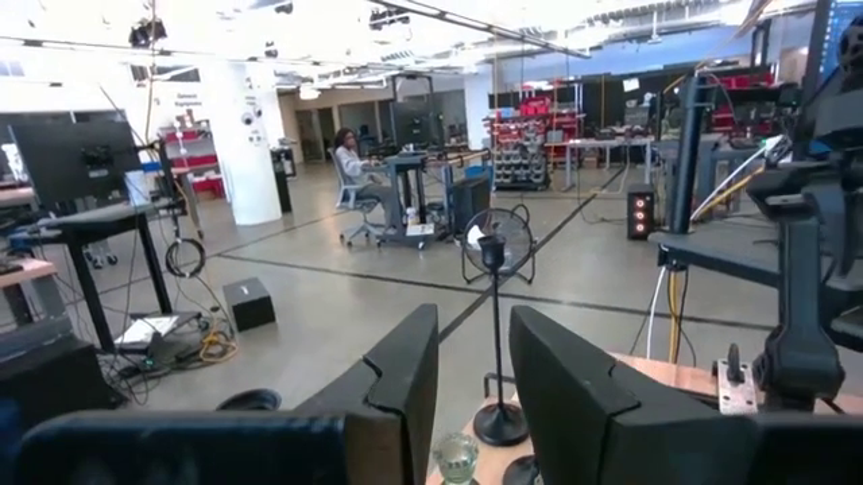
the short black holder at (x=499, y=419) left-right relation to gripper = right
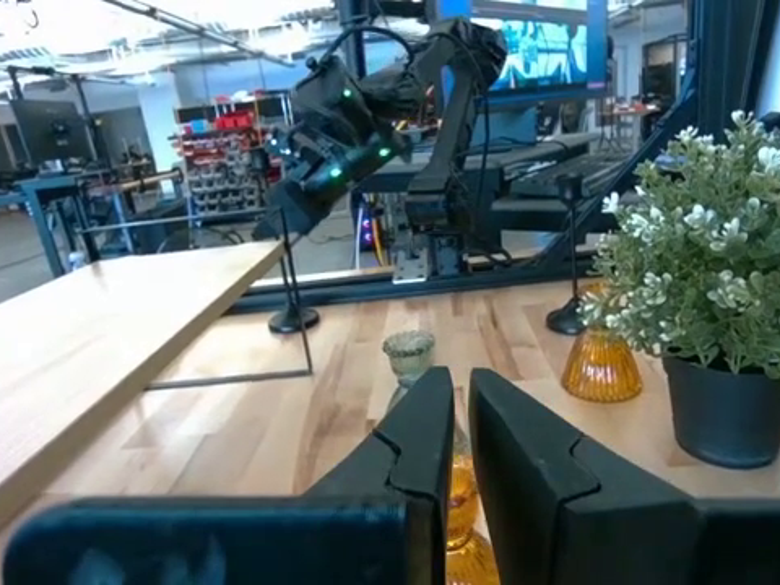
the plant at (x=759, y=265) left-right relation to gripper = right
